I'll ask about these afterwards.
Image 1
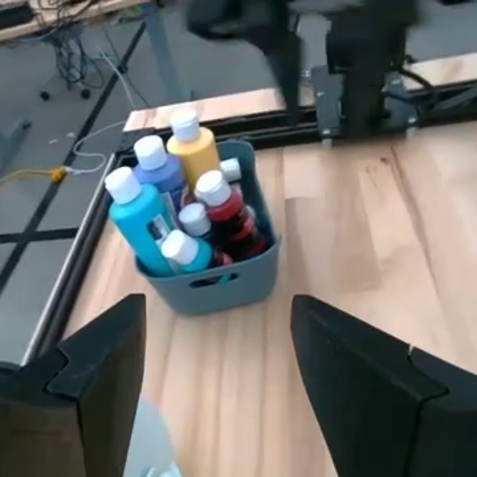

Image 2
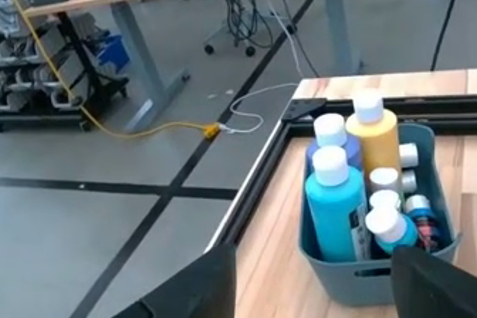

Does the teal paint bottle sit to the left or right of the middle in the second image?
right

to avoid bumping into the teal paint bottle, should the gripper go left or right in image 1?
right

